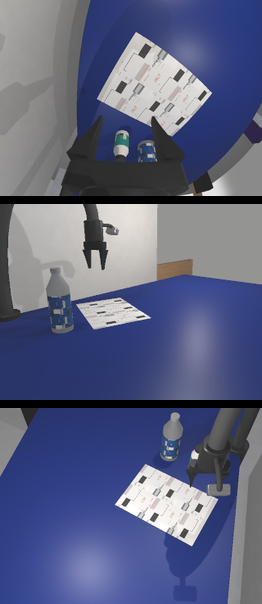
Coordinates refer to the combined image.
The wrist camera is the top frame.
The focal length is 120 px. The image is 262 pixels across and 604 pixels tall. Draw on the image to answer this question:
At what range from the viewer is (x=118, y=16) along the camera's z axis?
0.23 meters

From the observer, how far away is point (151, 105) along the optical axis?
13.29 inches

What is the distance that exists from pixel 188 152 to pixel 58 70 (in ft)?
2.75

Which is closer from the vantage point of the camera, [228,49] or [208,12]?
[208,12]

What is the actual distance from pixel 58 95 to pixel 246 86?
3.352ft

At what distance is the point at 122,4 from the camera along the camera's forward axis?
0.21 meters

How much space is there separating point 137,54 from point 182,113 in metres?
0.23

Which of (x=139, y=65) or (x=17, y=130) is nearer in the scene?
(x=139, y=65)

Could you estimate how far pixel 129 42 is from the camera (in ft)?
0.84

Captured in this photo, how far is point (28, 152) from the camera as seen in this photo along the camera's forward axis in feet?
1.26

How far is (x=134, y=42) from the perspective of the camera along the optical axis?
25.6 centimetres

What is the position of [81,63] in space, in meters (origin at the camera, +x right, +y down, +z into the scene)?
(-0.130, -0.090, 0.278)

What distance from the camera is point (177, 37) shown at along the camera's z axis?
0.25 metres

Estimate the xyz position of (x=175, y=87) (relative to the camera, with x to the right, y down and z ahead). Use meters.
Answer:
(0.123, -0.030, 0.311)

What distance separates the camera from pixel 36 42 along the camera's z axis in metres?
0.34

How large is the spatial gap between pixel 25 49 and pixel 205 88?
0.65 m

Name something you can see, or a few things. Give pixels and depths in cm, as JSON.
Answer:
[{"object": "bottle", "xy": [121, 146], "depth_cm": 32.0}]

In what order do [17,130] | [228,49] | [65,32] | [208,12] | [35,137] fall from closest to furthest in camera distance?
[208,12] → [228,49] → [17,130] → [35,137] → [65,32]
